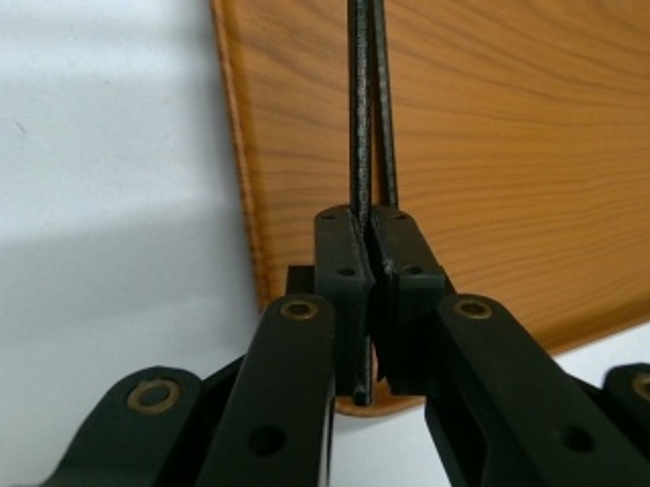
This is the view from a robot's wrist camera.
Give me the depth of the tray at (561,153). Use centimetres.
18.1
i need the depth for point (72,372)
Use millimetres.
106
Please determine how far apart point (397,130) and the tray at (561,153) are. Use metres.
0.081
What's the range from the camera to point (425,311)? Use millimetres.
78
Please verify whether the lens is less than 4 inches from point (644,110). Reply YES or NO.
NO
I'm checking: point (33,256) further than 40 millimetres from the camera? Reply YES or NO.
YES
